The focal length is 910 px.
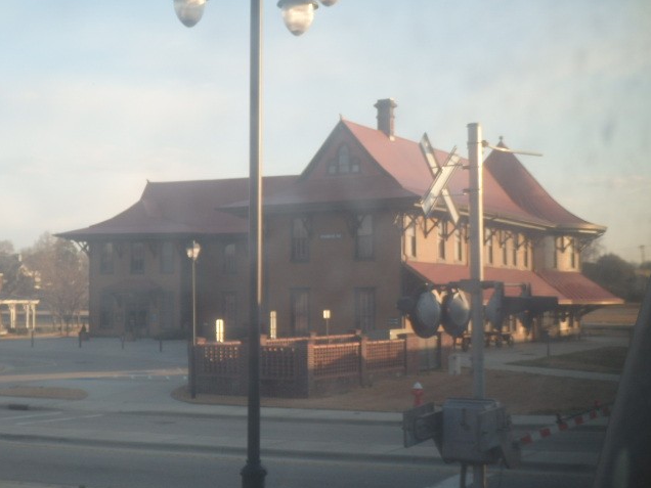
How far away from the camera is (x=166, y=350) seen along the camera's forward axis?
4793 cm

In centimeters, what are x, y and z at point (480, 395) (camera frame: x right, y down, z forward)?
(157, 153, 917)

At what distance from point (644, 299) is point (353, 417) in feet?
58.7

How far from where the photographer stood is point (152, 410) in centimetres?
2333

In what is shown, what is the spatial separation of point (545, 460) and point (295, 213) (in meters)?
30.6

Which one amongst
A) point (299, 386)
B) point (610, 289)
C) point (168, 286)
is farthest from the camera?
point (168, 286)

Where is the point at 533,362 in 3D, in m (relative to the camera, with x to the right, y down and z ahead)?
(7.45, 4.25, 32.44)

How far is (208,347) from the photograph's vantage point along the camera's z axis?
1056 inches

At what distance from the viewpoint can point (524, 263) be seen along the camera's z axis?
4400 centimetres

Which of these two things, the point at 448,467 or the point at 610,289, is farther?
the point at 448,467

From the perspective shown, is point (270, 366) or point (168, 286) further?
point (168, 286)

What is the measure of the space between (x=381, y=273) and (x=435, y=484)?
29.1 m

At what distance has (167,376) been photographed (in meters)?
33.6

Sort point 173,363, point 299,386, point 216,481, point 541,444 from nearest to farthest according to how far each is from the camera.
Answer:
point 216,481
point 541,444
point 299,386
point 173,363

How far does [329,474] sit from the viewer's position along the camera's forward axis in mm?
13467

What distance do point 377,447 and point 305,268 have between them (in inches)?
1087

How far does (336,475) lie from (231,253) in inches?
1708

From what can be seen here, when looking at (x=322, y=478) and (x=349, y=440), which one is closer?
(x=322, y=478)

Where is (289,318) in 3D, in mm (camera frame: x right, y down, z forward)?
(-1760, 3618, 43904)

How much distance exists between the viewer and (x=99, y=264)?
192 ft

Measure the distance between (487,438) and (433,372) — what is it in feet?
80.0

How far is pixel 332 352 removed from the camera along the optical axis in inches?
1040

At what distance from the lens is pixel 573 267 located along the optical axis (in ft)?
113
